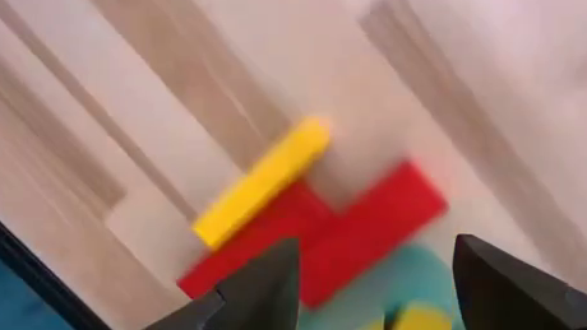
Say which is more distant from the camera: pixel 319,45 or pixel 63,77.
Pixel 63,77 is the farther one.
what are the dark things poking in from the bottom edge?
those look like the gripper's own fingers.
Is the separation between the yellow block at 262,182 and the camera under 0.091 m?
no
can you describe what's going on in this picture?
it's a blurry close-up looking at a pale, wood-like striped surface with some brightly coloured pieces on it. the pieces sit near the lower middle, and the gripper is reaching in close to them.
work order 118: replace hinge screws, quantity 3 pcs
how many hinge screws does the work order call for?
it calls for 3 pcs.
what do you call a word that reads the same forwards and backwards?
it's called a palindrome.
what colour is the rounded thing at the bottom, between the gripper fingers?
it's teal, with some yellow on or near it.
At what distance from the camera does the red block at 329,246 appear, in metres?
Maybe 0.200 m.
